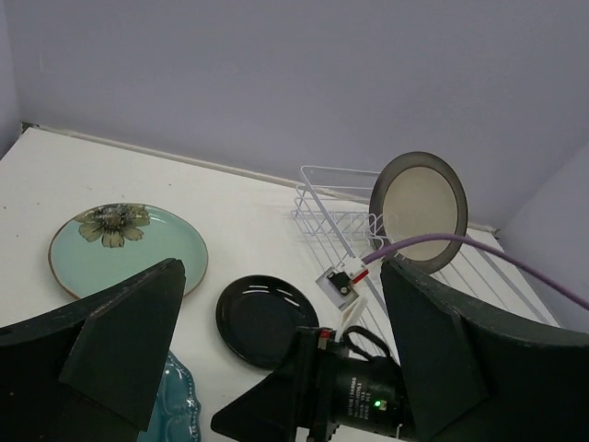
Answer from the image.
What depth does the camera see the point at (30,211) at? around 19.7 inches
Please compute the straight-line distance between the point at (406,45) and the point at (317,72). around 6.6 inches
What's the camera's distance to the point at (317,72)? around 26.0 inches
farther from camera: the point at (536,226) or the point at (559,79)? the point at (536,226)
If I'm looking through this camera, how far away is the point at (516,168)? around 35.0 inches
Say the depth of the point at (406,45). around 25.5 inches
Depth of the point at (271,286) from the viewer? around 21.6 inches
